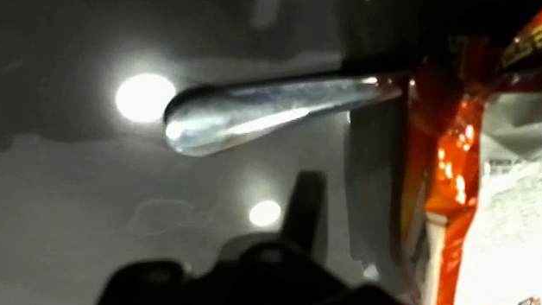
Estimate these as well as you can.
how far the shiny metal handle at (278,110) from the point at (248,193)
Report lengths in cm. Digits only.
3.7
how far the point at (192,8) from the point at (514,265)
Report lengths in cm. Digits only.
12.9
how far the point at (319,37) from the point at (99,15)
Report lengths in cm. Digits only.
5.5
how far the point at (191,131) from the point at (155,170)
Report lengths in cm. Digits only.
1.8
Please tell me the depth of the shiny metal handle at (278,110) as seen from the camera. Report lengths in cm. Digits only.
18.2
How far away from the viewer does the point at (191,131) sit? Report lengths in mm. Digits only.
181
